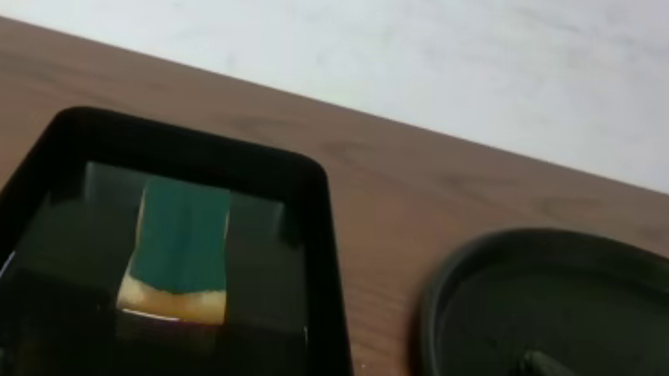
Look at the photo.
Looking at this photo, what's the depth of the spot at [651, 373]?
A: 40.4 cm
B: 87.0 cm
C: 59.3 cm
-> A
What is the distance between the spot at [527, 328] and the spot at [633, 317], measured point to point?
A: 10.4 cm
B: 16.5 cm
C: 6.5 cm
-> A
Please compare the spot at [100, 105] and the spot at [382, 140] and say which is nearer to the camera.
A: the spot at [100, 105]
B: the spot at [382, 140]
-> A
